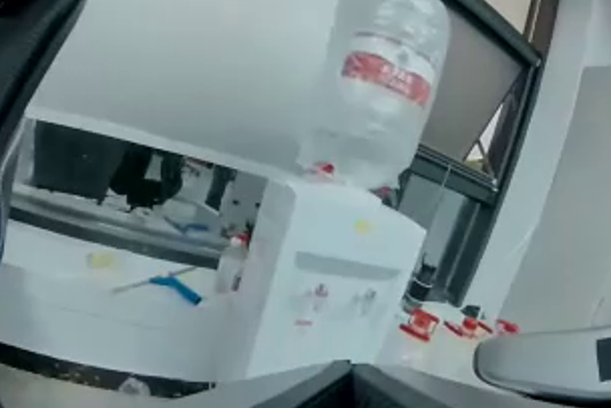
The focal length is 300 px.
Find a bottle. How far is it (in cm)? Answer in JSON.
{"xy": [374, 95], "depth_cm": 55.9}
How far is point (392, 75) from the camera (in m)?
0.554
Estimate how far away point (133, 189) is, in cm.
126.5
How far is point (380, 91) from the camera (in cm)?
55.8
